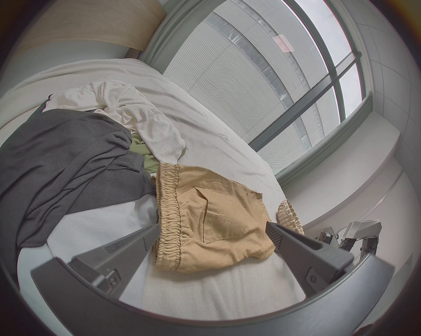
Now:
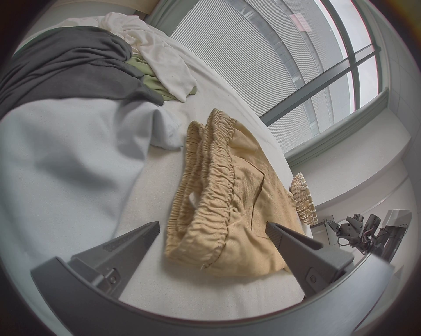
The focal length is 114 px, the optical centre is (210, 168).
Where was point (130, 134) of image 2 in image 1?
[146, 218]
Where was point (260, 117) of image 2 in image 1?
[253, 140]
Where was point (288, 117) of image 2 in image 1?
[278, 138]
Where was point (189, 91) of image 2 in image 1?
[179, 155]
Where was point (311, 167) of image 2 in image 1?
[306, 181]
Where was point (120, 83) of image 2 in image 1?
[132, 184]
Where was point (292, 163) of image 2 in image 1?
[285, 182]
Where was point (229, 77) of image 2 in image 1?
[219, 108]
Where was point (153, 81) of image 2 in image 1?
[150, 159]
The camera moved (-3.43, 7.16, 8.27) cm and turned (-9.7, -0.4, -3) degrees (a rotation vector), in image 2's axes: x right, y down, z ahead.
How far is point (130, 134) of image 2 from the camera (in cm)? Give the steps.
Match in image 1: (146, 218)
Lens distortion: too large to triangulate
Depth ≈ 7.7 cm
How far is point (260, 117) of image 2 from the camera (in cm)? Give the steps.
Match in image 1: (253, 140)
Lens distortion: too large to triangulate
Depth ≈ 130.0 cm
